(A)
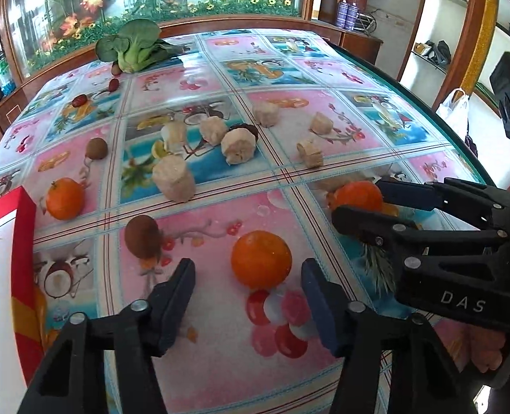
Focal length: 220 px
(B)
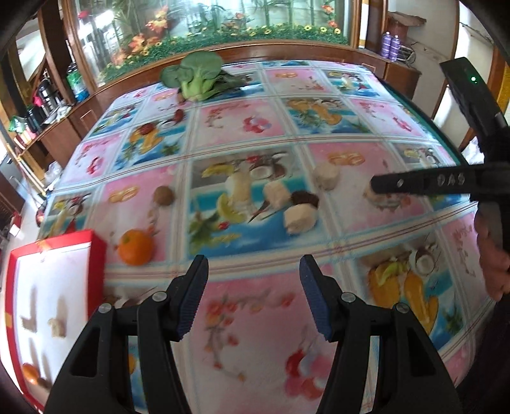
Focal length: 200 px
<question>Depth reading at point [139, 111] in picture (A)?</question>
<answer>About 22.0 centimetres.</answer>
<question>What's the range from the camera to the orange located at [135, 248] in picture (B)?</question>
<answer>I'd estimate 14.4 centimetres.</answer>
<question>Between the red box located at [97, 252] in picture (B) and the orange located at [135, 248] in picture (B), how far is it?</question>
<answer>Roughly 5.9 centimetres.</answer>
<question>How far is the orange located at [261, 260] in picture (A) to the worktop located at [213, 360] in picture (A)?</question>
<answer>I'd say 6.1 centimetres.</answer>
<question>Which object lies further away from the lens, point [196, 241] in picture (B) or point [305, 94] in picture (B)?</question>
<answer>It would be point [305, 94] in picture (B).</answer>
